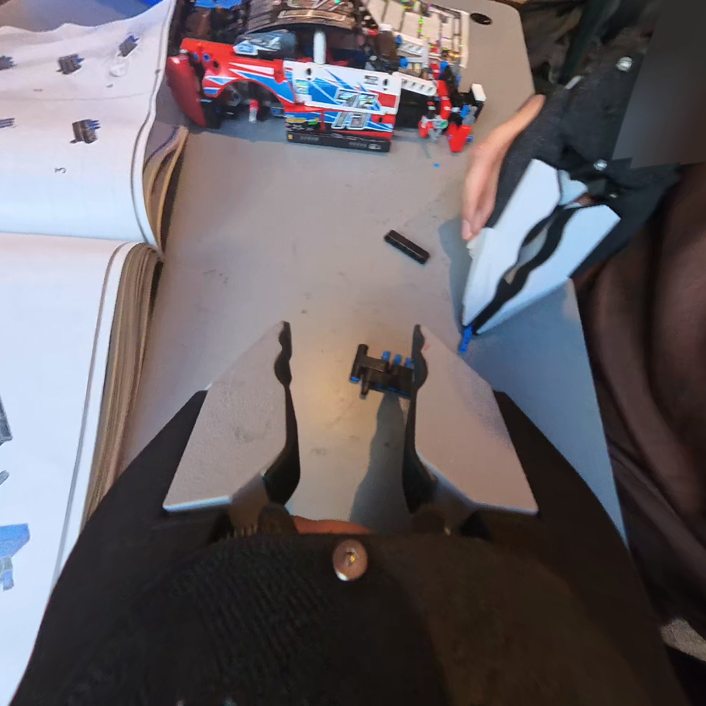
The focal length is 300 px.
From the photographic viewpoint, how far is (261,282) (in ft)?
0.691

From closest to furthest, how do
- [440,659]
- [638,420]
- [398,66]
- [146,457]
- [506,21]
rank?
[440,659] → [146,457] → [638,420] → [398,66] → [506,21]

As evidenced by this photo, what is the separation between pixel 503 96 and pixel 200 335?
1.438 ft

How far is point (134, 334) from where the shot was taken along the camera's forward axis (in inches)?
6.66

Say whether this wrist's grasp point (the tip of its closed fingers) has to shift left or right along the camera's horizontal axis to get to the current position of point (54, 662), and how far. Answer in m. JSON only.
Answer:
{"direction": "left", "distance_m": 0.042}

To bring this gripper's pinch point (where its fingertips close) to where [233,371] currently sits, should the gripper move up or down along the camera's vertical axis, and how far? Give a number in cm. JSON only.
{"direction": "down", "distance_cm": 2.1}

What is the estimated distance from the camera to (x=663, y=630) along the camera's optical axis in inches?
10.27

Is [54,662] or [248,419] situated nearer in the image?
[54,662]

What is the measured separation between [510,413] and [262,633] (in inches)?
2.90

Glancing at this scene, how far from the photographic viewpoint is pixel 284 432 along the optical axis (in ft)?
0.253

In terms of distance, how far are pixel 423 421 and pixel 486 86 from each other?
0.464 metres

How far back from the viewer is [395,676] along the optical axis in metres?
0.039

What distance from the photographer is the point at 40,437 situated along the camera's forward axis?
5.34 inches

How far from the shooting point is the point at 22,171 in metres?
0.170

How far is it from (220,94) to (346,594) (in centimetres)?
35.6

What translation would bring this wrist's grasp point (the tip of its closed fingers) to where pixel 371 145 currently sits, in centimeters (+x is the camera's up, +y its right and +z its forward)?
(17.9, 1.7, 12.4)

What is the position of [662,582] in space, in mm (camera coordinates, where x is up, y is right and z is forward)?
(-184, 248, 237)

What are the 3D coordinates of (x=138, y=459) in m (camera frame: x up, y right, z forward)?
(-0.025, -0.051, 0.071)

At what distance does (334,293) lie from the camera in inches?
8.46

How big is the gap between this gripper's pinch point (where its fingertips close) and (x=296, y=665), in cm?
12.6

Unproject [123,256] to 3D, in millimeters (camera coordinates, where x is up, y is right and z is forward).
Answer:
(52, -125, 162)

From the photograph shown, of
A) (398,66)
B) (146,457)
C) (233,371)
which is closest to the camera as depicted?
(146,457)

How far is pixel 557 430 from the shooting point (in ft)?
0.637

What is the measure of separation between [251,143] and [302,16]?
0.096 meters

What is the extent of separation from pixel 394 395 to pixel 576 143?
0.172 meters

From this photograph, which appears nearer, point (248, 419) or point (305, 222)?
point (248, 419)

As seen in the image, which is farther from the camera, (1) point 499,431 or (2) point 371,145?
(2) point 371,145
